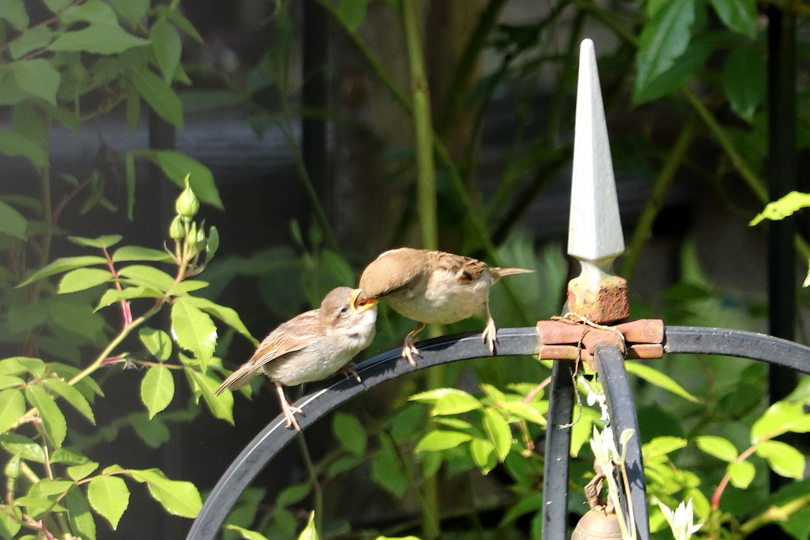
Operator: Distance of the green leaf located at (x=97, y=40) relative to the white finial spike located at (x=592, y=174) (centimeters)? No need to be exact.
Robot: 49 centimeters
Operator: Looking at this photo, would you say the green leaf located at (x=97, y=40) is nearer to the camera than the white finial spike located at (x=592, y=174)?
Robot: No
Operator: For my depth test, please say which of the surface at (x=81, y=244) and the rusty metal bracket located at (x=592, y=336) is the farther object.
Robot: The surface at (x=81, y=244)
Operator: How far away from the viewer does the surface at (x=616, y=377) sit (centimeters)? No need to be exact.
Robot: 77 centimeters
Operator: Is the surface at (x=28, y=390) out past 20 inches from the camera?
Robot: Yes
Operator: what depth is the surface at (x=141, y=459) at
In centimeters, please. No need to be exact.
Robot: 132 centimeters
